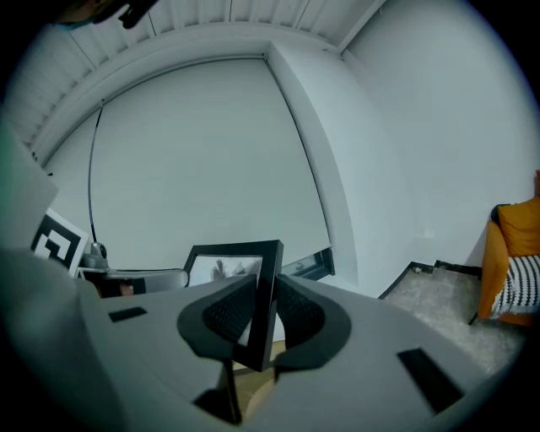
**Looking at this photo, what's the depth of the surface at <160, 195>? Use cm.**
60.3

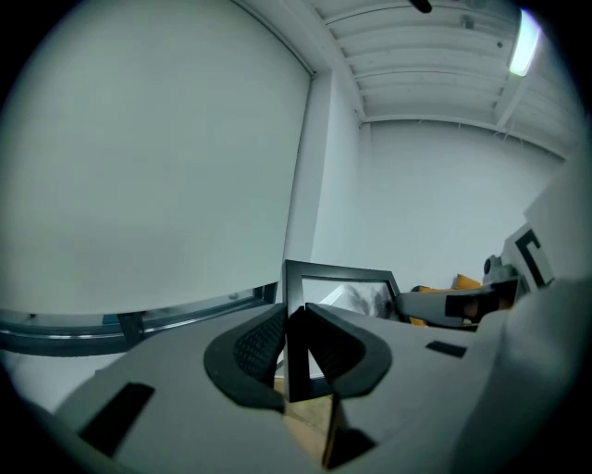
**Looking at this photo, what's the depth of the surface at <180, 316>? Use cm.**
62.6

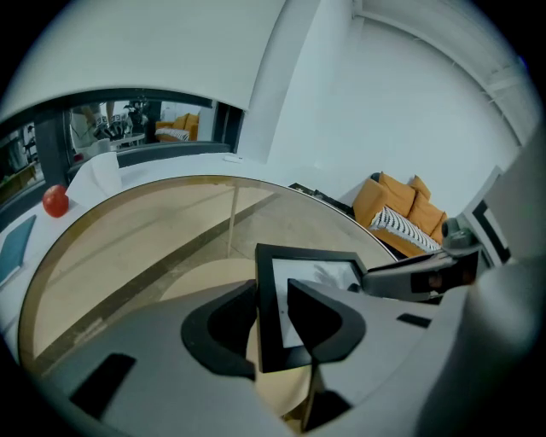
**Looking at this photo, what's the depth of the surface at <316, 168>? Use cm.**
153.3

